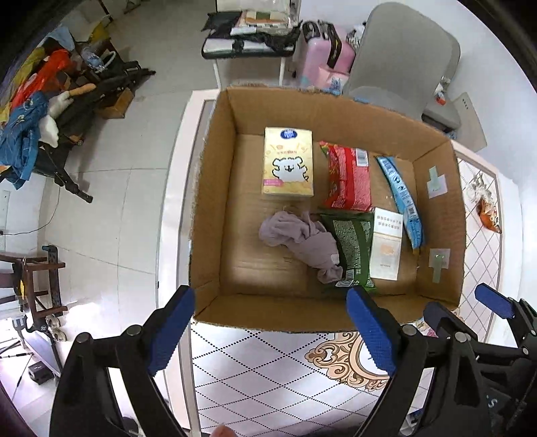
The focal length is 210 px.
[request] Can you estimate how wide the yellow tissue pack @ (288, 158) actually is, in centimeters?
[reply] 6.1 centimeters.
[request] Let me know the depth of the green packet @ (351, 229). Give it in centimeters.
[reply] 25.0 centimeters.
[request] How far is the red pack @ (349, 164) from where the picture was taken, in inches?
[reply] 10.4 inches.
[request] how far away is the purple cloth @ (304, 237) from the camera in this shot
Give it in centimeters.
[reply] 24.0 centimeters.
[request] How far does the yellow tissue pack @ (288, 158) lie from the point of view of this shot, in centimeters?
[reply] 24.0 centimeters.
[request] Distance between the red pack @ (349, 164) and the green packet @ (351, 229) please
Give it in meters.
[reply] 0.092 meters.
